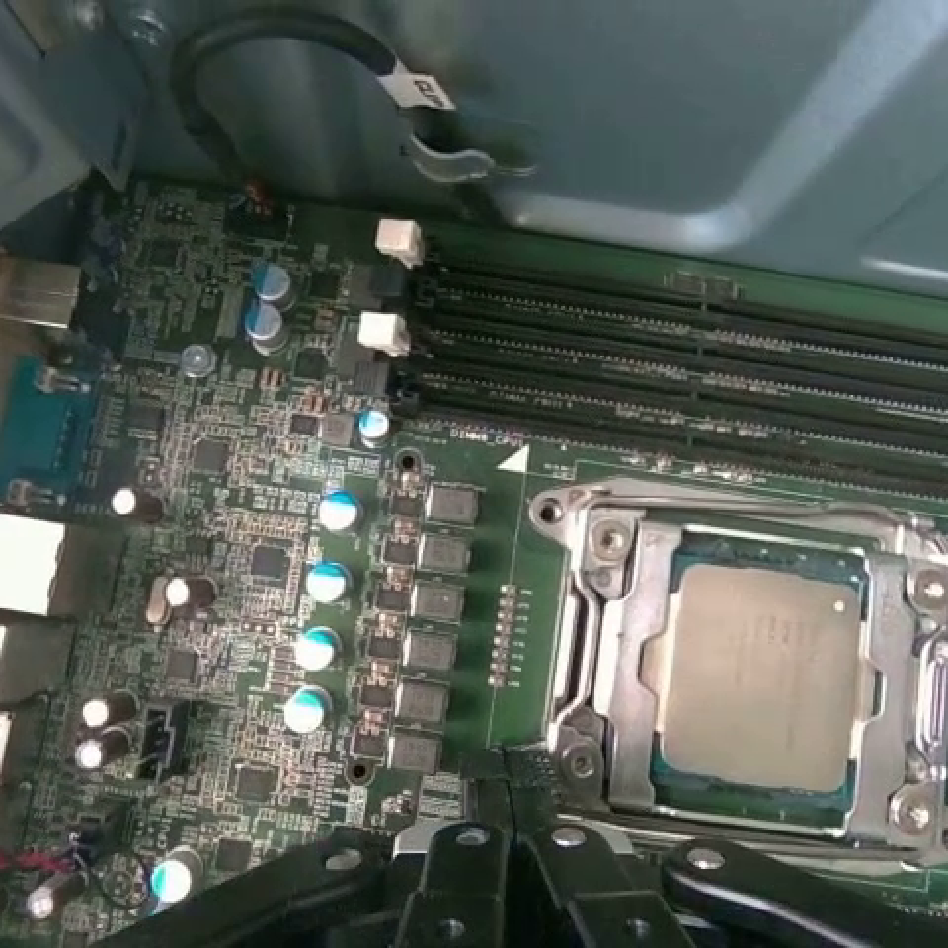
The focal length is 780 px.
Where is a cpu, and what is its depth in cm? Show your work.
Location: (759, 682)
Endpoints: (741, 786), (775, 571)
Size in pixels = √((775 − 741)² + (786 − 571)²) = 218 px
True size ≈ 4.5 cm
Depth = focal length × true size / size in pixels = 780 × 4.5 / 218 = 16.1 cm
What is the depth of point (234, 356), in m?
0.177
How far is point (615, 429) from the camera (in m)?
0.176
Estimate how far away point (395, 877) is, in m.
0.109
